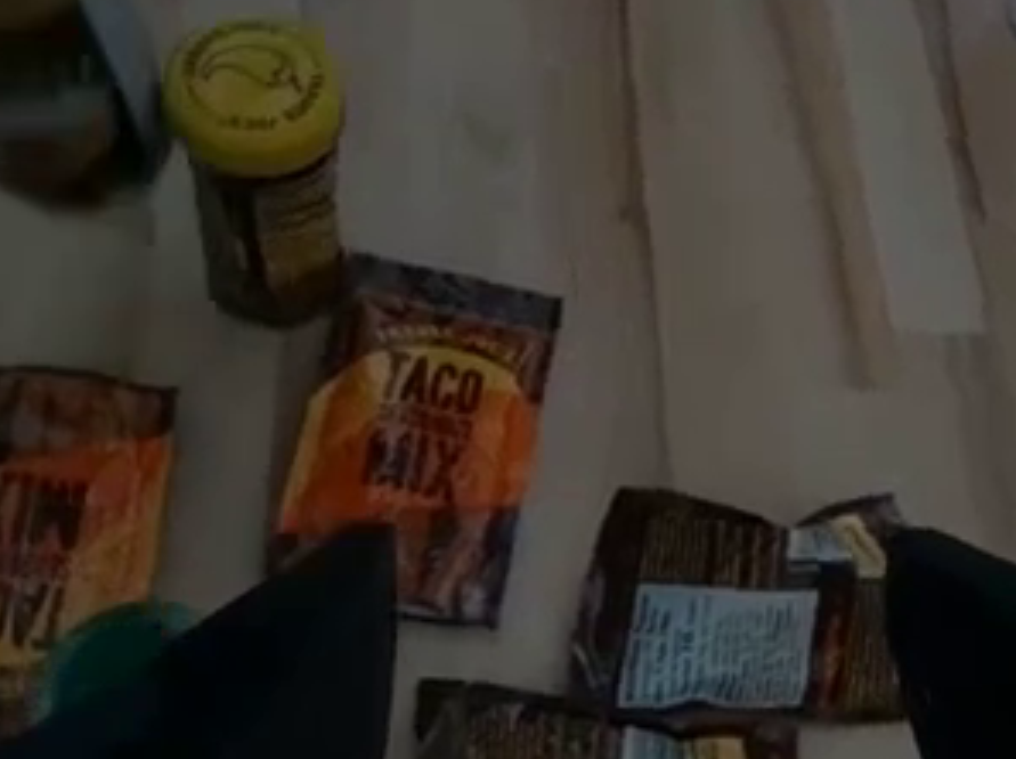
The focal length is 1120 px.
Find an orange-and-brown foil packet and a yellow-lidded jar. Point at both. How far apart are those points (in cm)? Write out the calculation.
Orange-and-brown foil packet: at (419, 425), depth: about 37.5 cm
Yellow-lidded jar: at (251, 76), depth: about 30.7 cm
Difference across the image: about 10.7 cm
Depth difference = 37.5 - 30.7 = 6.8 cm
Total distance = sqrt(difference across the image^2 + depth difference^2) = sqrt(10.7^2 + 6.8^2) = 12.7 cm
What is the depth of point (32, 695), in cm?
32.6
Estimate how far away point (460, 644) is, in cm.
36.0
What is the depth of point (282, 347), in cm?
39.3
